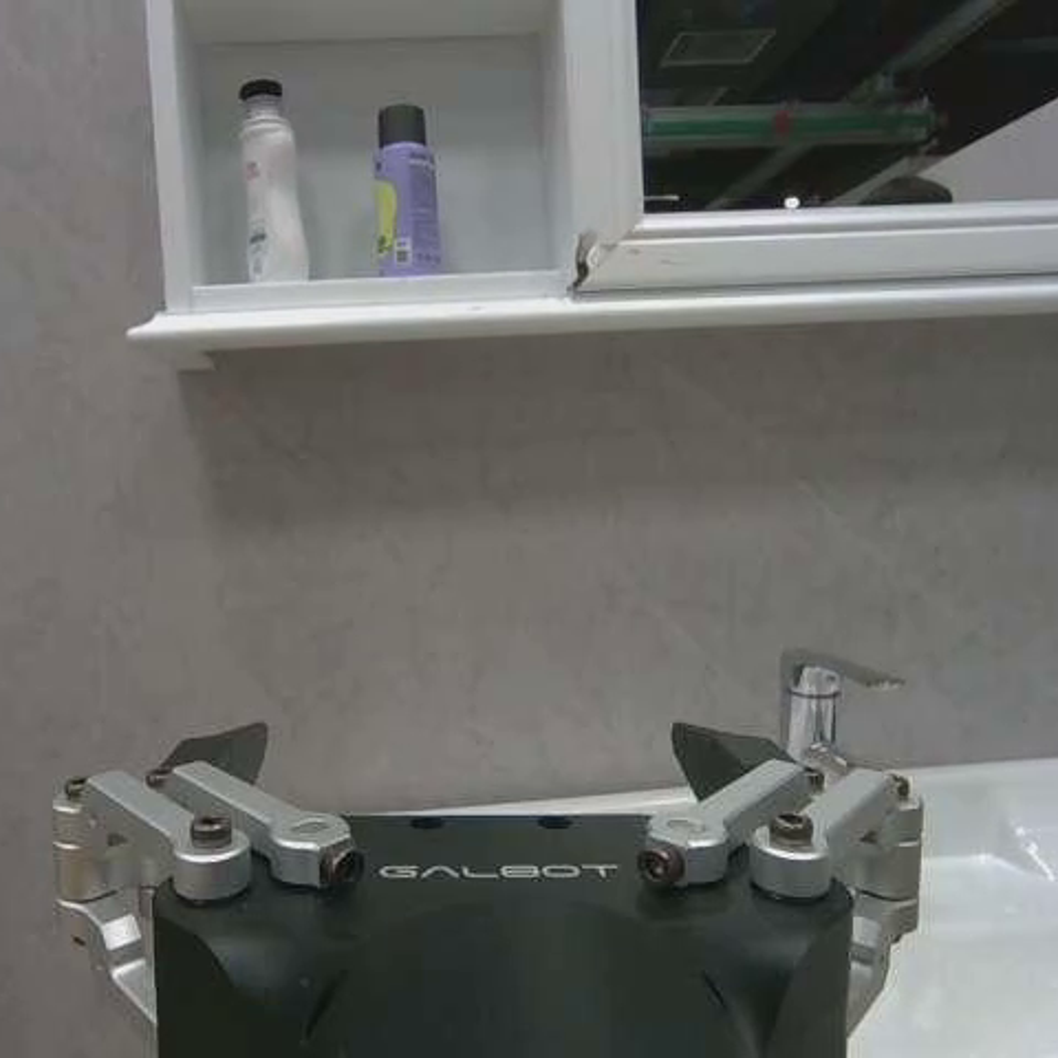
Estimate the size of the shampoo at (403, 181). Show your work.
Real size ~ 12.0 cm
Opposite edges: (399, 104), (410, 276)
Size in the image = sqrt((410 - 399)**2 + (276 - 104)**2) = 172 px
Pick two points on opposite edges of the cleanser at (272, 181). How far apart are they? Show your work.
Real size ~ 14.3 cm
Opposite edges: (266, 78), (279, 280)
Size in the image = sqrt((279 - 266)**2 + (280 - 78)**2) = 202 px
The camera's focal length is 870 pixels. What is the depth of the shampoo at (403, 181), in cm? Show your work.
Distance from the camera = focal length * real size / size in the image = 870 * 12.0 / 172 = 60.7 cm
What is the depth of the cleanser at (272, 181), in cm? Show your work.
Distance from the camera = focal length * real size / size in the image = 870 * 14.3 / 202 = 61.6 cm
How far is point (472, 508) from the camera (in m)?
0.702
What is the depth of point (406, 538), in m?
0.702
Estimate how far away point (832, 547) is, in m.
0.720
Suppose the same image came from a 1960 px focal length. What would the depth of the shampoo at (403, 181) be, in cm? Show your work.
Distance from the camera = focal length * real size / size in the image = 1960 * 12.0 / 172 = 136.7 cm
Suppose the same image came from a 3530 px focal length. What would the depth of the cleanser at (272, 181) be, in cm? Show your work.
Distance from the camera = focal length * real size / size in the image = 3530 * 14.3 / 202 = 249.9 cm
